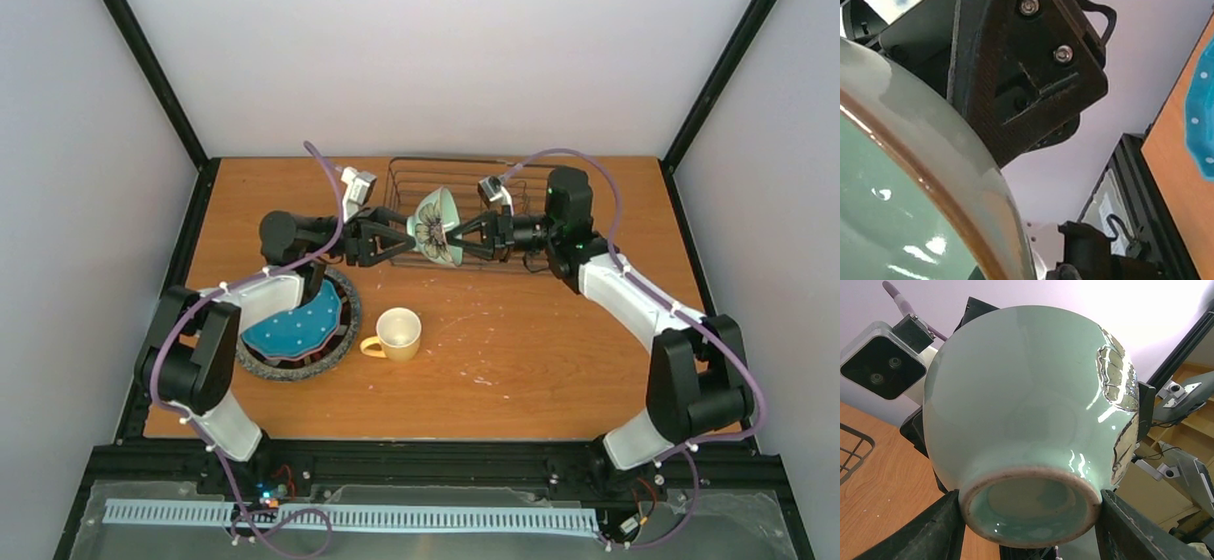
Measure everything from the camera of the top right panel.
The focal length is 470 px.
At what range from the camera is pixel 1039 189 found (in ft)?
2.924

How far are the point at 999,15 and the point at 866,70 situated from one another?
2.71 inches

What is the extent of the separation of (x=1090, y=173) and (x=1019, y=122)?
750 millimetres

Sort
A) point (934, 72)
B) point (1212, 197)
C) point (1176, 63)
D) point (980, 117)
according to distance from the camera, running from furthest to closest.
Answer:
point (1176, 63)
point (1212, 197)
point (934, 72)
point (980, 117)

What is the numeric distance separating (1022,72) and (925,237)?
0.236 ft

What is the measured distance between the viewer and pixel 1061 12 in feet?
0.521

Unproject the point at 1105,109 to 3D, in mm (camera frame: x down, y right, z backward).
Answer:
(-53, 134, -800)

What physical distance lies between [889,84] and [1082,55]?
9.8cm

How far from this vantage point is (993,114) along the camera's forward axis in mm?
126

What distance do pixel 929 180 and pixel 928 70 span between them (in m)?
0.139

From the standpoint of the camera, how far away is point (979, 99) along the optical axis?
12.3 centimetres

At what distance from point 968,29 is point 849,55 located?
0.061m

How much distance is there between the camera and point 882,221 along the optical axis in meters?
0.126

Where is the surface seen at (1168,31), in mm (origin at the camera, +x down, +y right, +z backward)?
(-171, 222, -726)

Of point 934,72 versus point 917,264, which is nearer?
point 917,264

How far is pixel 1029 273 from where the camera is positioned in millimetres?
79

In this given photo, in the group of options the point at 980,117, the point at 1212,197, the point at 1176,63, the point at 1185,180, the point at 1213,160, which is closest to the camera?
the point at 980,117

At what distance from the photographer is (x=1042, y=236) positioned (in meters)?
0.509

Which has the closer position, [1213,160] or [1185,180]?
[1213,160]

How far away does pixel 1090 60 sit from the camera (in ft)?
0.539

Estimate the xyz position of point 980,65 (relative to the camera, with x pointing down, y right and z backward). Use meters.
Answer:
(-0.020, -0.013, -0.127)

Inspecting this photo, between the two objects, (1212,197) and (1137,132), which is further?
(1137,132)

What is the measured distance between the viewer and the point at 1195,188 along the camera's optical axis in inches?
22.27
